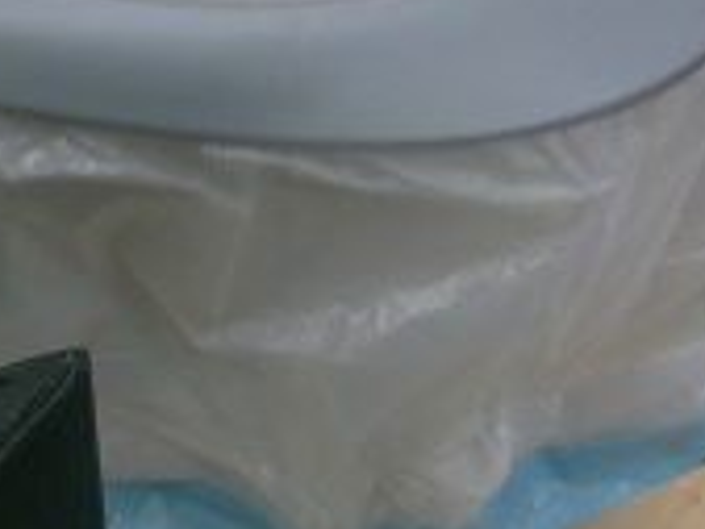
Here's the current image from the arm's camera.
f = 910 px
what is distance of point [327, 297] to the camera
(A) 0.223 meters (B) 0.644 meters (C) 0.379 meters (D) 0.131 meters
D

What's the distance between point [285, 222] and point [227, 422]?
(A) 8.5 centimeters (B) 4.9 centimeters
B

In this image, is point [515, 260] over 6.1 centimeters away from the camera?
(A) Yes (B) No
A

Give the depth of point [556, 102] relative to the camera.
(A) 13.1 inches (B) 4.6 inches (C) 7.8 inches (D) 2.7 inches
B

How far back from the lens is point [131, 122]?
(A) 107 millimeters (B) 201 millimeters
A

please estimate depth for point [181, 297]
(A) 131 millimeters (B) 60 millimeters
A

